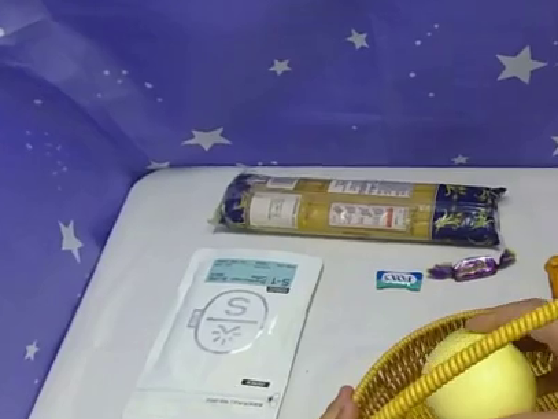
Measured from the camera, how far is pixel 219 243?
711 millimetres

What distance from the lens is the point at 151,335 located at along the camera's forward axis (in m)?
0.660

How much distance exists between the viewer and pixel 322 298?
0.640m

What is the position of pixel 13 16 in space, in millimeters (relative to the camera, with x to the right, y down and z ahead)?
(-196, -165, 644)

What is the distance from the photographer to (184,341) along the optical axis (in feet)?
2.104

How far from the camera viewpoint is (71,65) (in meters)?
0.692

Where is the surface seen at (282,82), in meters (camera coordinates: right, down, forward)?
(0.007, -0.136, 0.691)

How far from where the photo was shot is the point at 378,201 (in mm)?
675

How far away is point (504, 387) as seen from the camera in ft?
1.164

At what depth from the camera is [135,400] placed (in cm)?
61.6

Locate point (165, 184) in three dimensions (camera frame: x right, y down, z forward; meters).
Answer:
(-0.116, -0.027, 0.797)

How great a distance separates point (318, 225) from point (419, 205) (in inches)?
4.15

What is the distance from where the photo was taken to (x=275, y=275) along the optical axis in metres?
0.666
